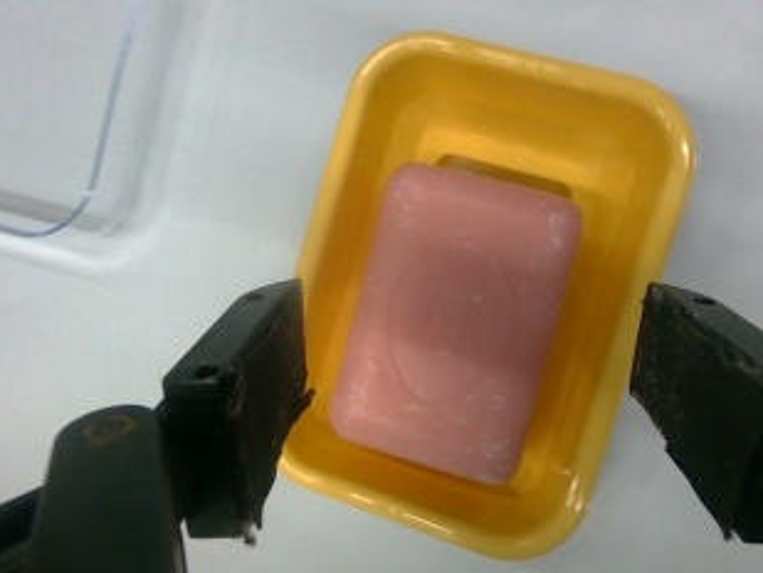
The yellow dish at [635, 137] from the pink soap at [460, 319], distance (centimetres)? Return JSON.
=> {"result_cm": 6.8}
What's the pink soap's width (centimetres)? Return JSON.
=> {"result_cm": 5.0}
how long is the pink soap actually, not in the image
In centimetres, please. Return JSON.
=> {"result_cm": 7.6}
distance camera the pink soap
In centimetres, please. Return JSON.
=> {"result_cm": 13.6}
